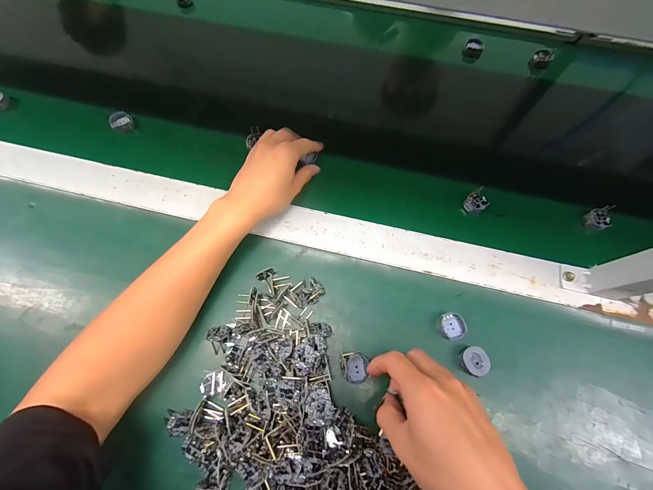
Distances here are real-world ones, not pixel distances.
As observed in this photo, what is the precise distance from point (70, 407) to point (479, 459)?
30.6 centimetres

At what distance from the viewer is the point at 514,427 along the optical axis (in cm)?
29.8

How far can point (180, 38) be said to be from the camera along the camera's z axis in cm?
121.2

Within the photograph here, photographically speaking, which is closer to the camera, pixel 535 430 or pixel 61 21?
pixel 535 430

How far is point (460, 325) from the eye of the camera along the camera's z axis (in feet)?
1.062

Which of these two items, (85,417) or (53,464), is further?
(85,417)

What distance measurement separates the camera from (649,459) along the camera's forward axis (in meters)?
0.286

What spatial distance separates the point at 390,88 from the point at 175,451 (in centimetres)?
109.6

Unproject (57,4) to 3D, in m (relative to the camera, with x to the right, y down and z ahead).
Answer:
(-0.865, -0.773, 0.962)

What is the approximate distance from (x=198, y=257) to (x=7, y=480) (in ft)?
0.612

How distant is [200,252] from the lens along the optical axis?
0.299 metres

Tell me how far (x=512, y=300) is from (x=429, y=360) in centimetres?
14.9

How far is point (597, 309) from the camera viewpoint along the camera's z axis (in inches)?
13.33

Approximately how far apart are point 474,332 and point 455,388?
0.115 meters

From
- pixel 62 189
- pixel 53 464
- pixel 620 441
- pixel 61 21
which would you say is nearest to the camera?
pixel 53 464

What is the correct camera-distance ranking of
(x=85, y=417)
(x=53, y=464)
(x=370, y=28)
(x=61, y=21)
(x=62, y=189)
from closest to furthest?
(x=53, y=464) → (x=85, y=417) → (x=62, y=189) → (x=370, y=28) → (x=61, y=21)

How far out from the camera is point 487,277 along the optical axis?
1.152ft

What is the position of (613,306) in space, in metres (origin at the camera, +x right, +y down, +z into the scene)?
(0.324, 0.069, 0.339)

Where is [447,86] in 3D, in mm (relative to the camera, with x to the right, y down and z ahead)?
(353, -461, 872)

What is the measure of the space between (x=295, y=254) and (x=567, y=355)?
0.319 metres

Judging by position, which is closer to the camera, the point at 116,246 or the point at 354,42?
the point at 116,246

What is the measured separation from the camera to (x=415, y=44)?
65.4 centimetres

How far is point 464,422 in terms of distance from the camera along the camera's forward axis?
0.209 meters
